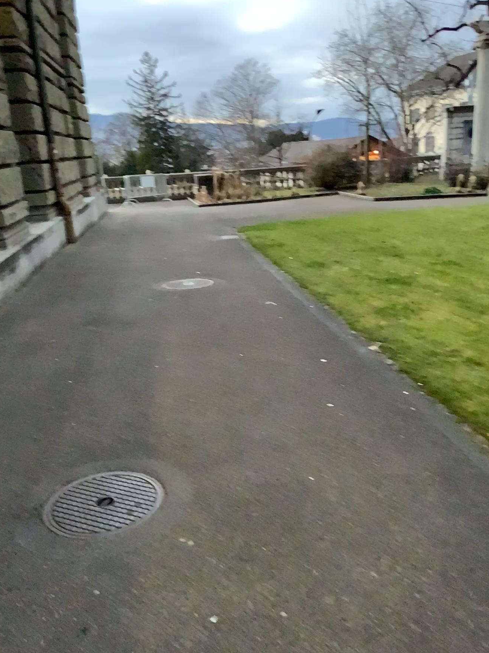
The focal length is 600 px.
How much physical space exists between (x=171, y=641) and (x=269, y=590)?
39 centimetres

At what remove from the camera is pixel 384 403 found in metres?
3.65

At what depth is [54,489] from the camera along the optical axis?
287cm

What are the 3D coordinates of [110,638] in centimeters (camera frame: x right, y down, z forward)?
(-44, 101, 196)

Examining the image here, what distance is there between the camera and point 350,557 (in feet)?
7.48

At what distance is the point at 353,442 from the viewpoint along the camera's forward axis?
3186 mm

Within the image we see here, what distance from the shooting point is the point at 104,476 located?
298cm

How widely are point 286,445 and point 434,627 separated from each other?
53.8 inches

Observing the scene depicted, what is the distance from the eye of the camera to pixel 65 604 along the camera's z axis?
2.12 metres

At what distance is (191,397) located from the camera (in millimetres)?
3881

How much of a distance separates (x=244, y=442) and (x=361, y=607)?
1.33 metres

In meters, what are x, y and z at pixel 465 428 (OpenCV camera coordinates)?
(1.21, 0.56, 3.27)

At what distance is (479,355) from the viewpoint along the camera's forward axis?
4257 mm

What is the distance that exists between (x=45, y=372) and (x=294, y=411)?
6.45 feet

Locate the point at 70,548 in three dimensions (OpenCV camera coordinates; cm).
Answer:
(-70, 90, 244)

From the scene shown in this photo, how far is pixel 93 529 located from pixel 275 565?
0.82 meters

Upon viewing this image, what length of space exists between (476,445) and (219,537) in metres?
1.46

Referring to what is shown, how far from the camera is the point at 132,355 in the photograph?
4742mm
